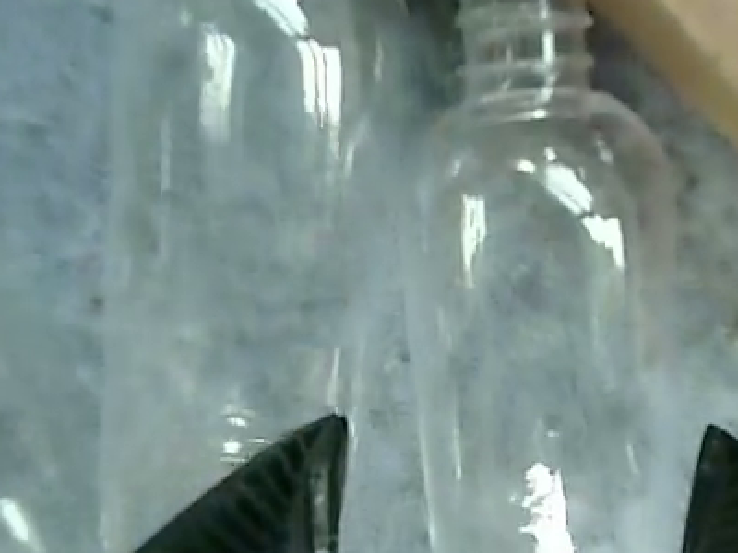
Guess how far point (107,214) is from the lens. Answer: 15.1 centimetres
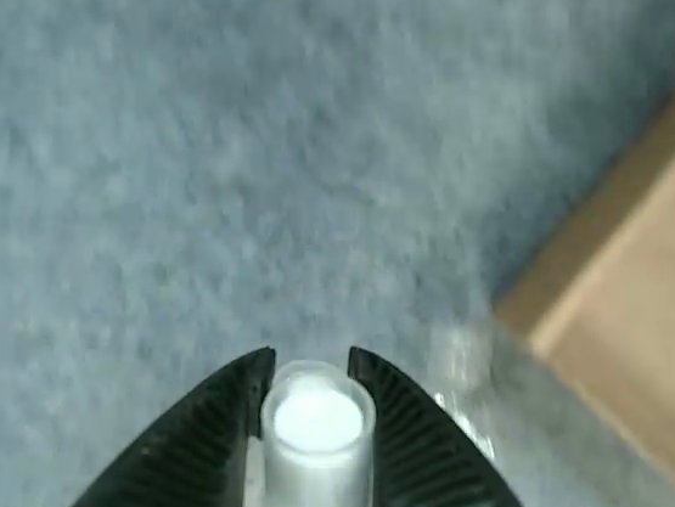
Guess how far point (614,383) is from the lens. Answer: 18.3 centimetres
